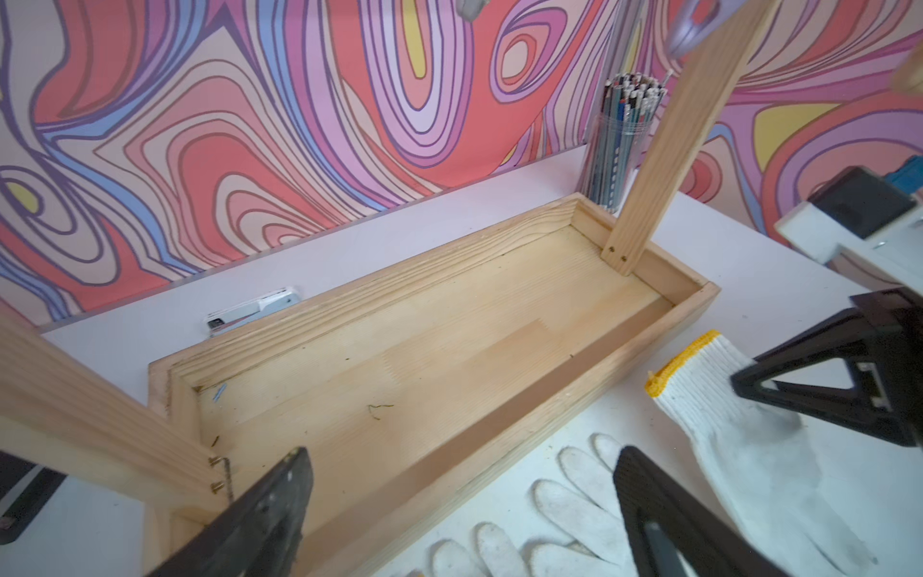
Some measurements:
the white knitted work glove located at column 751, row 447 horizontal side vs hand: right
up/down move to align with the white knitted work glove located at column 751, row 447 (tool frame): down 13.6 centimetres
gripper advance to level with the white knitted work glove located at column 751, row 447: 11.0 centimetres
